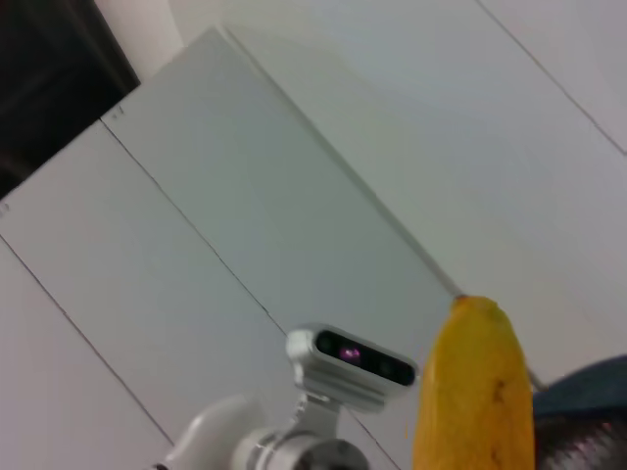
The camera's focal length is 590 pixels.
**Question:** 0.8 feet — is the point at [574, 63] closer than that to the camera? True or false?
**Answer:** False

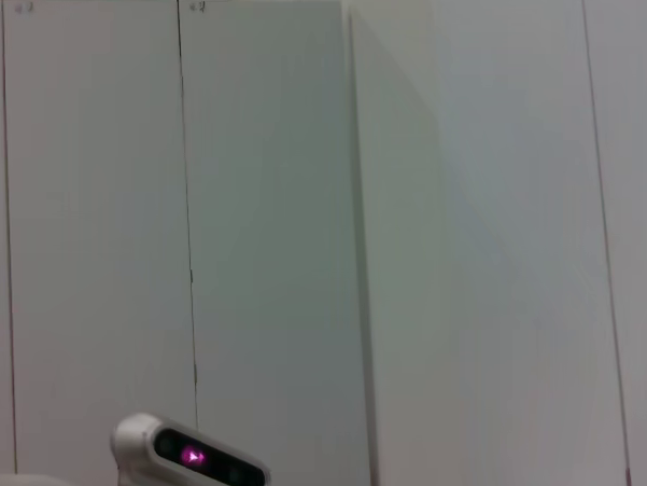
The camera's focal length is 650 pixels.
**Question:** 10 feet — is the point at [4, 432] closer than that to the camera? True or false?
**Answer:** True

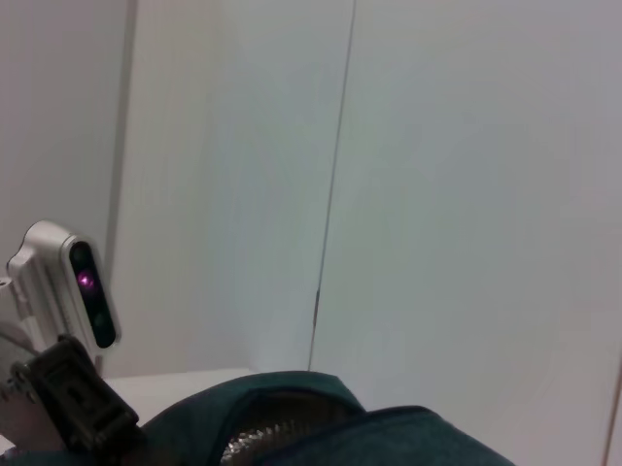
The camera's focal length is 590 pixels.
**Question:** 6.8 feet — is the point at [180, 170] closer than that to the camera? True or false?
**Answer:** True

